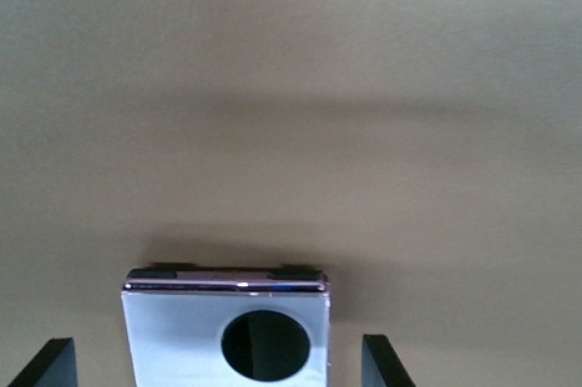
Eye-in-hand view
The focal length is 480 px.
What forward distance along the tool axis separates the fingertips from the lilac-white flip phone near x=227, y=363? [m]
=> 0.010 m more.
